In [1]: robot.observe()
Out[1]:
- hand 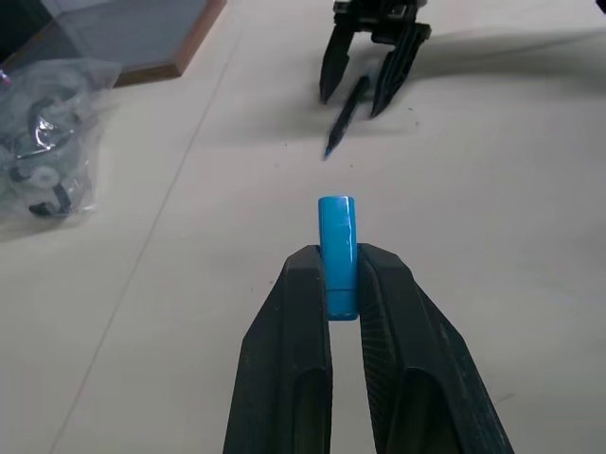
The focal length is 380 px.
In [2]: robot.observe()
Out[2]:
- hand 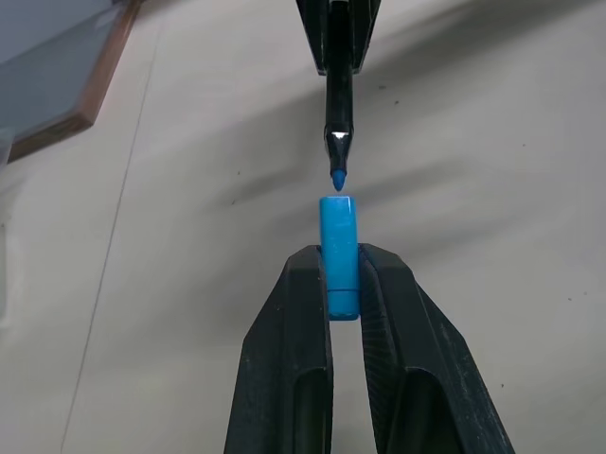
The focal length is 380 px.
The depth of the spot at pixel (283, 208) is 21.2 centimetres.
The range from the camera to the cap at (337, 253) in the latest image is 9.6 centimetres.
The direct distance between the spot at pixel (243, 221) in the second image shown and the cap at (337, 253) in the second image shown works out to 13.0 centimetres.
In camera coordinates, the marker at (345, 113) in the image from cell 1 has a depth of 33.1 centimetres.
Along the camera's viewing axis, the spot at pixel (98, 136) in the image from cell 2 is 36.1 centimetres out.
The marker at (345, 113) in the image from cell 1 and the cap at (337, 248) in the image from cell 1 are 26.0 centimetres apart.
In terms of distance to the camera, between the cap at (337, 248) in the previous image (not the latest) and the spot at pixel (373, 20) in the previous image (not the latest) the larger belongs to the spot at pixel (373, 20) in the previous image (not the latest).
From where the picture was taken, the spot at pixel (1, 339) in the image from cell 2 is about 24.6 centimetres away.
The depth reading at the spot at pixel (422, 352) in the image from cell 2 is 6.3 centimetres.
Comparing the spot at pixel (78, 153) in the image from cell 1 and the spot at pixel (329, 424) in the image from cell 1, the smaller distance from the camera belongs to the spot at pixel (329, 424) in the image from cell 1.
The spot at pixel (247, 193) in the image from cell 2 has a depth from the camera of 23.1 centimetres.
